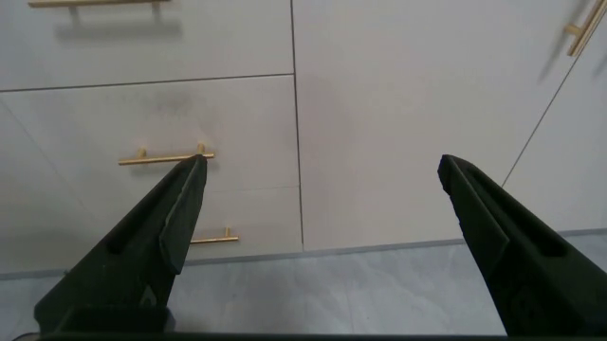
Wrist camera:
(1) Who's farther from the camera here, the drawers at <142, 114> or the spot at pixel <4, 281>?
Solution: The spot at pixel <4, 281>
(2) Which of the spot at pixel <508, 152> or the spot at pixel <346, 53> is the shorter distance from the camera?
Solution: The spot at pixel <346, 53>
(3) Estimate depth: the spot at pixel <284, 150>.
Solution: 20.2 inches
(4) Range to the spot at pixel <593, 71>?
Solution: 17.4 inches
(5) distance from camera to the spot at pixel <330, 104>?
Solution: 18.0 inches
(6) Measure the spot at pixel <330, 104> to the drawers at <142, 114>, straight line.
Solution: 10.8 inches
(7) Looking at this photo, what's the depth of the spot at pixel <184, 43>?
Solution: 14.9 inches
